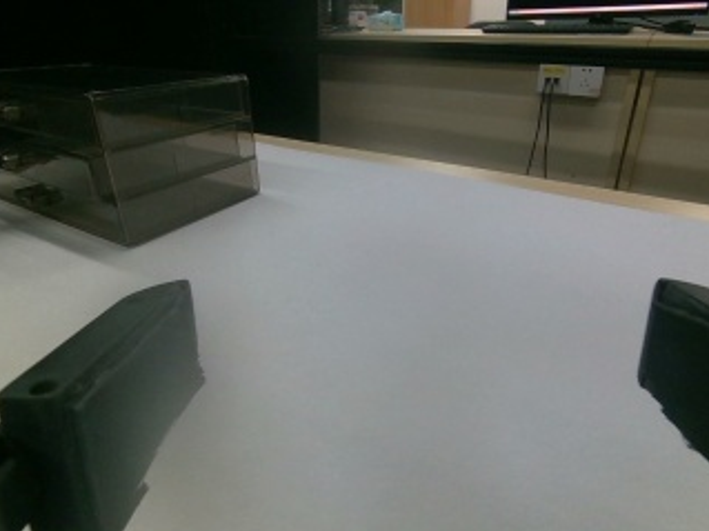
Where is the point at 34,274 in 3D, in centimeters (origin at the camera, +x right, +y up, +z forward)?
(-20.6, -0.6, 31.8)

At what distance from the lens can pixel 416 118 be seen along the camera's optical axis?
1609 mm

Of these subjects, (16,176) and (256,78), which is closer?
(16,176)

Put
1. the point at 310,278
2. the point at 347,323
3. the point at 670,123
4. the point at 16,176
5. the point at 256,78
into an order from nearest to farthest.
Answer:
1. the point at 347,323
2. the point at 310,278
3. the point at 16,176
4. the point at 670,123
5. the point at 256,78

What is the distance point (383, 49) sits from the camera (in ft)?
5.12

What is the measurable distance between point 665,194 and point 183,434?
1442 millimetres

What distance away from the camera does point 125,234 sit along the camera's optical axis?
0.34 m

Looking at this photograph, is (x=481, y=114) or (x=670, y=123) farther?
(x=481, y=114)

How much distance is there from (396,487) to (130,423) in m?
0.12

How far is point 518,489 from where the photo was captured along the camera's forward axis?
164 millimetres

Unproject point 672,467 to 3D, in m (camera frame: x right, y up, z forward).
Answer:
(0.114, -0.073, 0.168)

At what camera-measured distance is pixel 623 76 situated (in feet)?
4.03

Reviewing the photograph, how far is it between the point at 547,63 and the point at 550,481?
139.7 centimetres

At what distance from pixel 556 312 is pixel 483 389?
77 mm

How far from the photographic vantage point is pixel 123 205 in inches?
13.18

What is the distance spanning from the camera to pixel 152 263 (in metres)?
0.32

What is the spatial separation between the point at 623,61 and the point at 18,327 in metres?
1.41

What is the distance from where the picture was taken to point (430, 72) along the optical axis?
1.52m

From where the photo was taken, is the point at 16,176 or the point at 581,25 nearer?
the point at 16,176

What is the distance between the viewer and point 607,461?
0.563 ft

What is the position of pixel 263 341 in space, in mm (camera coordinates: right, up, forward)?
(-45, -38, 245)

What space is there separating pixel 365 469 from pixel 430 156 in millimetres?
1550

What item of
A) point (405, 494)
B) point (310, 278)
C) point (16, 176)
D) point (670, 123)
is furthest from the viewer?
point (670, 123)
